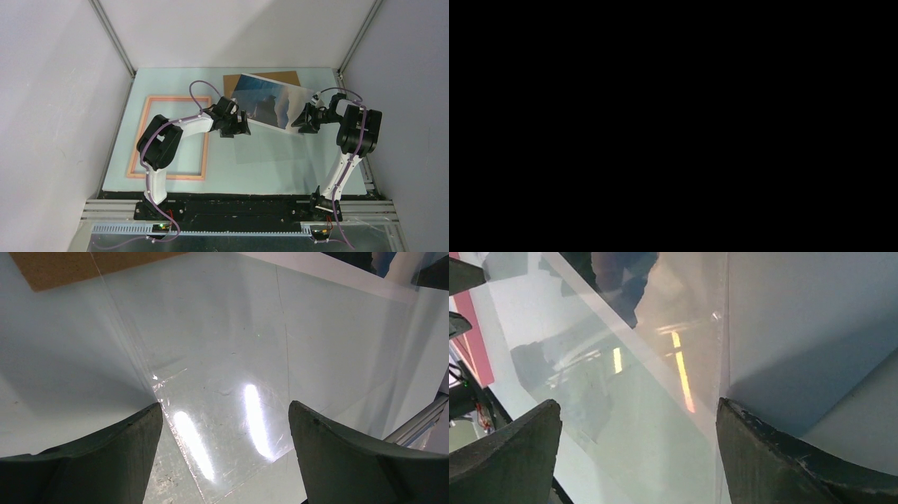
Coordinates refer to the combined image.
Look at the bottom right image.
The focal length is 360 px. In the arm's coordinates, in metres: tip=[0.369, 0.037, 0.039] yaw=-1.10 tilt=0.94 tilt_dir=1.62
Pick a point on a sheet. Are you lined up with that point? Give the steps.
Sheet: at (658, 437)
Going straight down, the gripper lands at: (685, 381)
Gap right in the image ~ -0.021 m
Gap up in the image ~ -0.051 m
Image right, in the arm's axes = (cos(yaw), sin(yaw)) = (cos(-1.10), sin(-1.10)) = (0.454, -0.891)
Image up, in the arm's axes = (-sin(yaw), cos(yaw)) = (0.891, 0.454)
Move = gap right * image right + gap up * image up = -0.021 * (0.454, -0.891) + (-0.051) * (0.891, 0.454) = (-0.055, -0.004) m
Target = tip + move = (0.369, 0.037) + (-0.055, -0.004) = (0.314, 0.033) m
Length of the move = sqrt((-0.055)**2 + (-0.004)**2) = 0.055 m
Lined up (within 0.02 m)? 0.055 >= 0.02, so no
